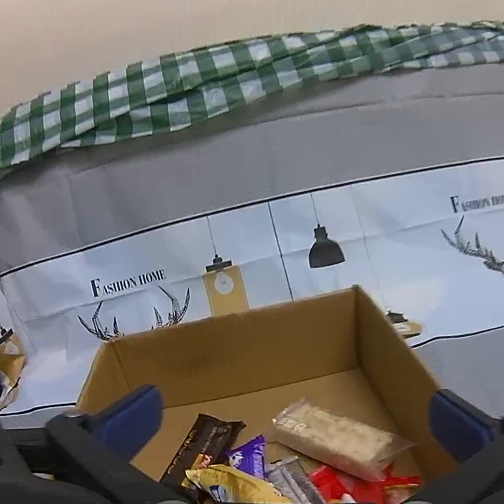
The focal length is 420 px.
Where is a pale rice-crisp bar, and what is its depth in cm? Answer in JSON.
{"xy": [339, 434], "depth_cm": 33.6}
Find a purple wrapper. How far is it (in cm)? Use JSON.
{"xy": [246, 457], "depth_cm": 34.6}
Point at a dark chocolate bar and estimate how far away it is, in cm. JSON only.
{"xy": [205, 443], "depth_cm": 37.3}
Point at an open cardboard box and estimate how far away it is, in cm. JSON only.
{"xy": [244, 358], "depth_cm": 43.8}
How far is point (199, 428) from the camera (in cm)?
39.3
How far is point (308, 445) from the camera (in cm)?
34.5
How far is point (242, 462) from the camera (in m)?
0.339
